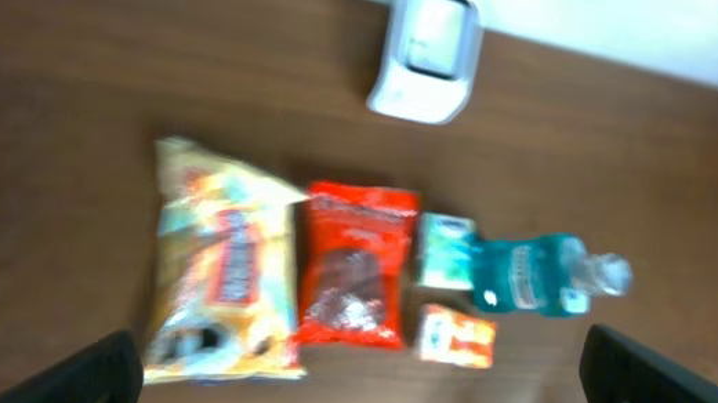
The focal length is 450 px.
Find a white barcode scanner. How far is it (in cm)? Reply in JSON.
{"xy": [420, 94], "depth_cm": 46.1}
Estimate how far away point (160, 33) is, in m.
0.441
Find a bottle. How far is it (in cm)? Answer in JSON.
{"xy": [539, 275], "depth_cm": 39.9}
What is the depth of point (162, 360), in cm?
35.8
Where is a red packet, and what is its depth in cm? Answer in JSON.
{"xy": [361, 215], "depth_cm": 42.9}
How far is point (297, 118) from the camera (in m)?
0.470
